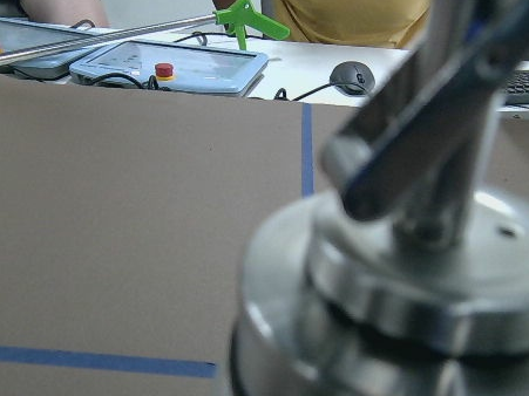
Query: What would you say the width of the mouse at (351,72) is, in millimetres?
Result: 76 millimetres
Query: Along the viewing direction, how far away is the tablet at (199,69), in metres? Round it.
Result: 0.92 metres
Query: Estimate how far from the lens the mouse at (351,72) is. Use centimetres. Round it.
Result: 96 centimetres
